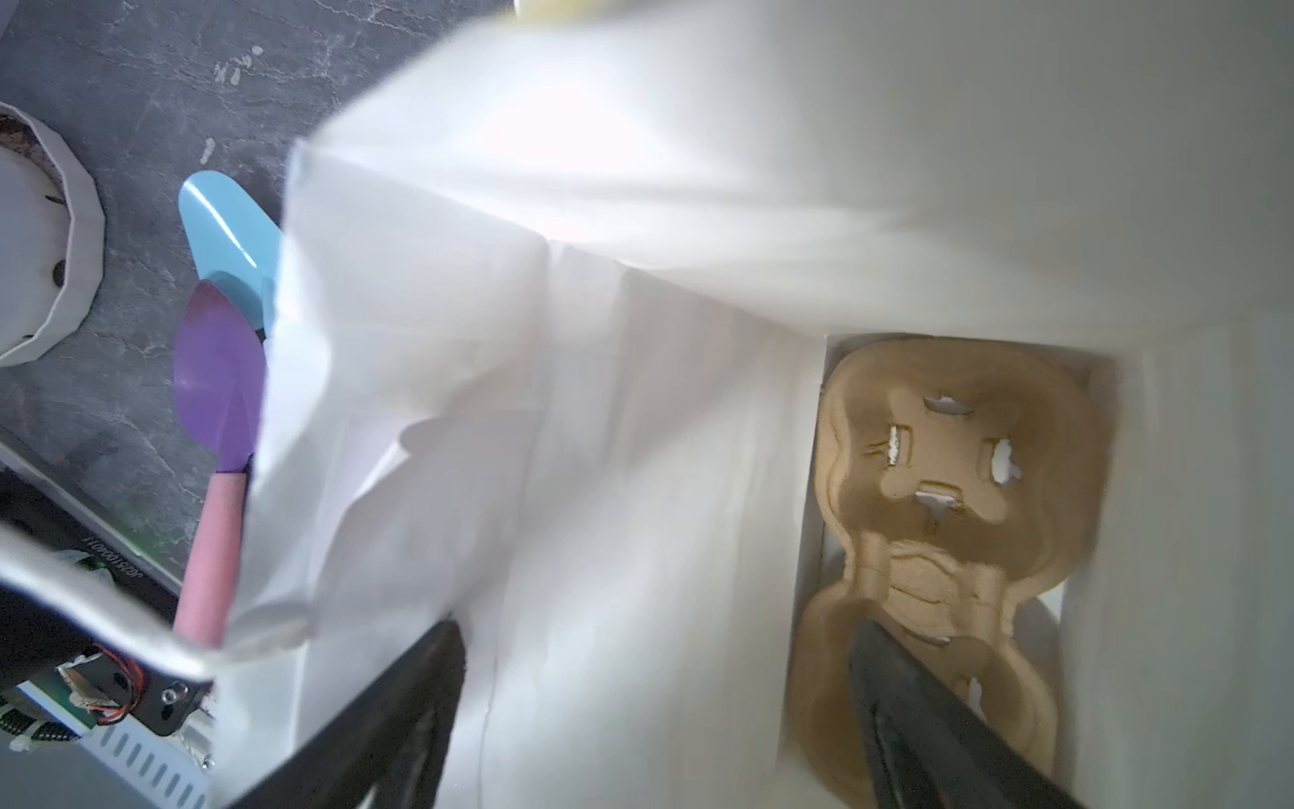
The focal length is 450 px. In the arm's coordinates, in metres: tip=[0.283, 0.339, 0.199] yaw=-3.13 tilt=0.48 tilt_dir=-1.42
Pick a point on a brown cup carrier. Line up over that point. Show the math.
Brown cup carrier: pixel (977, 565)
Going straight down, the gripper lands at: (670, 478)
Gap right in the picture ~ 0.103 m
Gap up in the picture ~ -0.002 m
Picture right, in the arm's axes = (cos(yaw), sin(yaw)) = (cos(-3.13), sin(-3.13)) = (-1.000, -0.012)
Picture up, in the arm's axes = (-sin(yaw), cos(yaw)) = (0.012, -1.000)
Move = gap right * picture right + gap up * picture up = 0.103 * (-1.000, -0.012) + (-0.002) * (0.012, -1.000) = (-0.103, 0.001) m
Goal = tip + move = (0.283, 0.339) + (-0.103, 0.001) = (0.180, 0.340) m
Distance to move = sqrt((-0.103)**2 + 0.001**2) = 0.103 m
Lined up before the move (within 0.02 m)? 0.103 >= 0.02, so no
